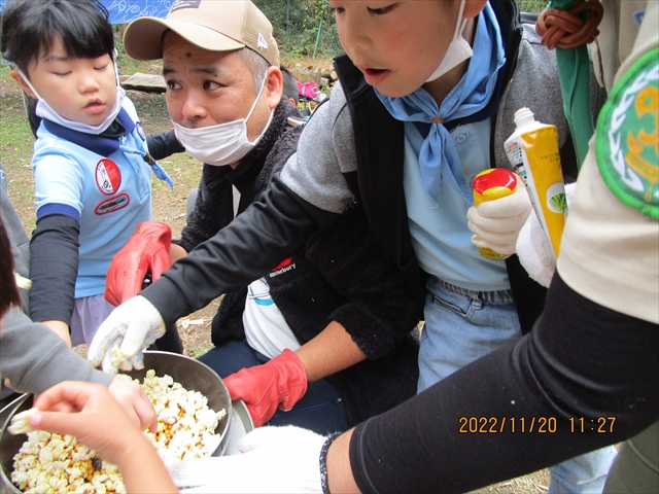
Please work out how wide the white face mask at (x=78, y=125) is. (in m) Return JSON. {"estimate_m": 0.142}
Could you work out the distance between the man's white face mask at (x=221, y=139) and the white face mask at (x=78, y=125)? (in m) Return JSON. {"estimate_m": 0.286}
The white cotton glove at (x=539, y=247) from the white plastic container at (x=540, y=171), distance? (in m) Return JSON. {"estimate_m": 0.079}
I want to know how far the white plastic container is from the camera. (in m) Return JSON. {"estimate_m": 0.670}
